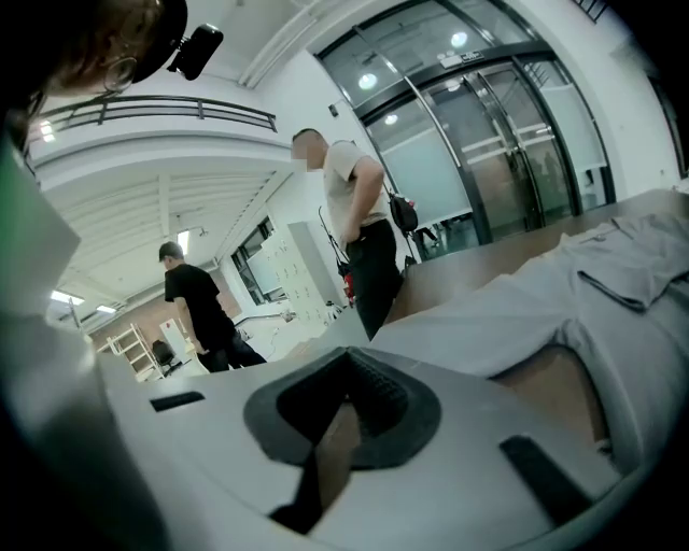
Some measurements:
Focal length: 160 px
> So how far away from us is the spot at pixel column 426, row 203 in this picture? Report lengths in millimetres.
The depth is 2071 mm.
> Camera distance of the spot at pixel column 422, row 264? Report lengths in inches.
21.0 in from the camera.
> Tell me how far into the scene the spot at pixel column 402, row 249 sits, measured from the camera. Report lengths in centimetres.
Estimated at 215.2 cm.
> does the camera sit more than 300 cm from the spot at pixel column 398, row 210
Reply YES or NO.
NO.
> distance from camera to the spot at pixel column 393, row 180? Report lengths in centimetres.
Close to 214.5 cm.
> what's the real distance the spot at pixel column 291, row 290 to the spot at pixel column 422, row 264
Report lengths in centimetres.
Close to 275.8 cm.
